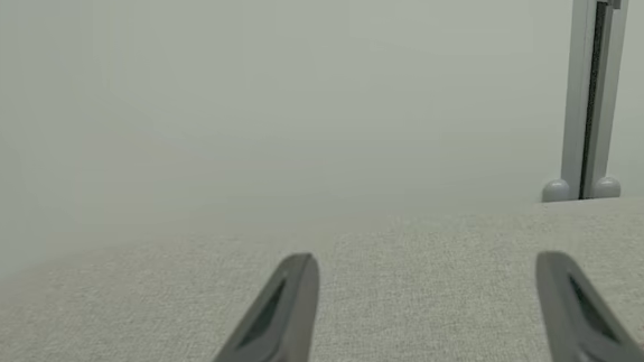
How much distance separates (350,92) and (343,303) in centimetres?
44.7

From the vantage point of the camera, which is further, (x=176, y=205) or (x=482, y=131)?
(x=176, y=205)

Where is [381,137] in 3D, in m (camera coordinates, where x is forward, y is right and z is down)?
(0.756, 0.083, -0.060)

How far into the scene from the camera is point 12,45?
773 millimetres

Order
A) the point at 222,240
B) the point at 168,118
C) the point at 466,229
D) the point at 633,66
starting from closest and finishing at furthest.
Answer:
the point at 466,229
the point at 222,240
the point at 633,66
the point at 168,118

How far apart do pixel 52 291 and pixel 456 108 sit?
508mm

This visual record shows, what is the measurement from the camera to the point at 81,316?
38.6 cm

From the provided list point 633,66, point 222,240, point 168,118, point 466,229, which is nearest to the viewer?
point 466,229

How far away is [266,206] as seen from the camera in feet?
2.688

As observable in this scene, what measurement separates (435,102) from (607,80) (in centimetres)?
23.4

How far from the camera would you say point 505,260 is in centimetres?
35.1

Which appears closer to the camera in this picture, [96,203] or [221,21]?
[221,21]

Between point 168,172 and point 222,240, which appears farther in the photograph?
point 168,172

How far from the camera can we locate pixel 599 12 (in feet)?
2.185

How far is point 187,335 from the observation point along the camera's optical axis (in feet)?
1.105

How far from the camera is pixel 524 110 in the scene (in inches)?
28.10

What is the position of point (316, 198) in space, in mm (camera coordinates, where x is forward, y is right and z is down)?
(805, -5, 26)

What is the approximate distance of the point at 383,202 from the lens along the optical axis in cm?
78.0

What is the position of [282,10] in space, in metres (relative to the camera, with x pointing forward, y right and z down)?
(0.712, -0.043, -0.208)

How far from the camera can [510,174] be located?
0.751 meters

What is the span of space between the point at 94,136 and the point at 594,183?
2.284ft

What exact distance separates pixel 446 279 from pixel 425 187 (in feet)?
1.453

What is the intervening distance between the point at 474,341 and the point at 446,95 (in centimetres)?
49.4
